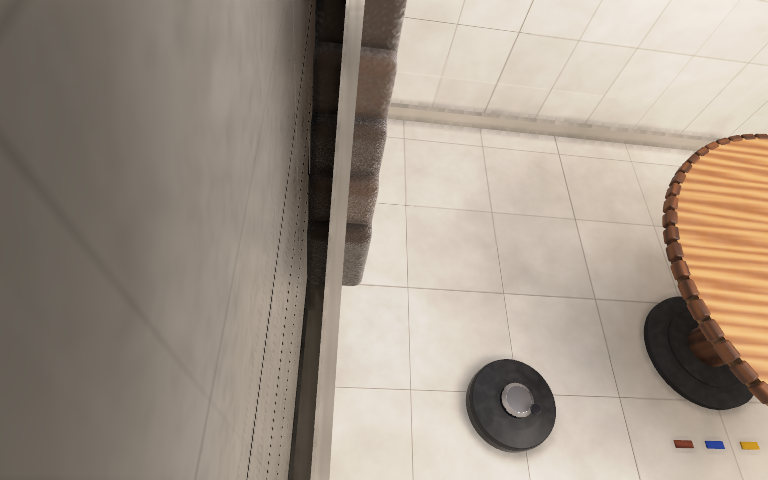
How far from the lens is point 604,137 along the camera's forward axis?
2756 millimetres

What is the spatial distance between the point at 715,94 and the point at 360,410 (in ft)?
8.105

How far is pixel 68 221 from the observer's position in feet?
0.471

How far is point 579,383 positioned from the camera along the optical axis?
198.6 centimetres

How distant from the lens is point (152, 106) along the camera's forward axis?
0.663ft

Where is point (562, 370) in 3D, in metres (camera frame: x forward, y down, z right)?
(2.006, 0.560, 0.765)

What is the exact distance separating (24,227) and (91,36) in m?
0.067

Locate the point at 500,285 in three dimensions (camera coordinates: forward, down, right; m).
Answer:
(2.178, 0.212, 0.543)

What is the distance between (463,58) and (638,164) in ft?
4.091

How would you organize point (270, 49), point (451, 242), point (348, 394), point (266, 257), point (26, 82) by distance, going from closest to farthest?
point (26, 82)
point (270, 49)
point (266, 257)
point (348, 394)
point (451, 242)

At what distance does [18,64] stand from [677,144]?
3308 mm

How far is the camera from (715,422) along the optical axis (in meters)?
1.982

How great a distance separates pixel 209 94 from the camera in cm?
29.0

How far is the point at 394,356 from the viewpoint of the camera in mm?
1934

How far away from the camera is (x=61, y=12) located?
0.132 meters

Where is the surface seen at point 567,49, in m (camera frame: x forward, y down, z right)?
(2.280, -0.929, 0.894)

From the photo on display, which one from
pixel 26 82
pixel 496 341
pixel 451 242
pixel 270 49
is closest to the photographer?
pixel 26 82

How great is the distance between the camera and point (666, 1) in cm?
206.9

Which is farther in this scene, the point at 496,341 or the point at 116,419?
the point at 496,341

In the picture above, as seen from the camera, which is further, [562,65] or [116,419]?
[562,65]

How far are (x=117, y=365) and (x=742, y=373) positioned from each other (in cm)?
159.7

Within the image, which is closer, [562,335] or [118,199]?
[118,199]

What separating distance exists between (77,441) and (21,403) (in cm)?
4.0
